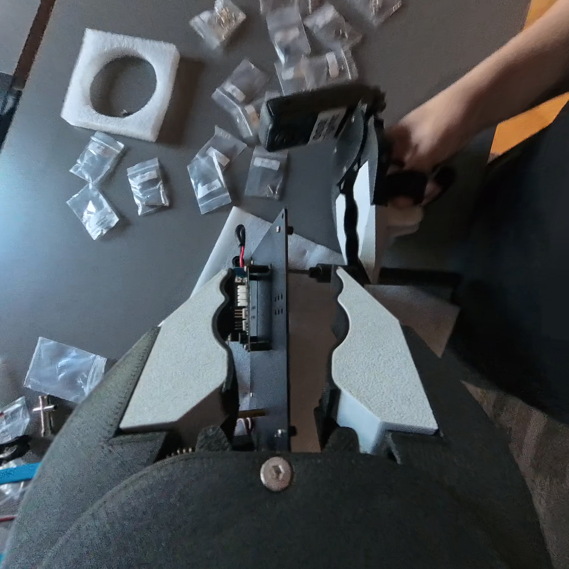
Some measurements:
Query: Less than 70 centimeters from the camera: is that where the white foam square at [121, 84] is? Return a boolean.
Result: true
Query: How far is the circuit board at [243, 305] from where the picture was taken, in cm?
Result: 20.4
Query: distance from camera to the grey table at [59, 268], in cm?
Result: 31.6
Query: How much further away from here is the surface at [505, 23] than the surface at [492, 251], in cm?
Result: 5.9
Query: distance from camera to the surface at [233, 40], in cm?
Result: 33.5
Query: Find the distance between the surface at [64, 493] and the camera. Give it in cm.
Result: 5.0
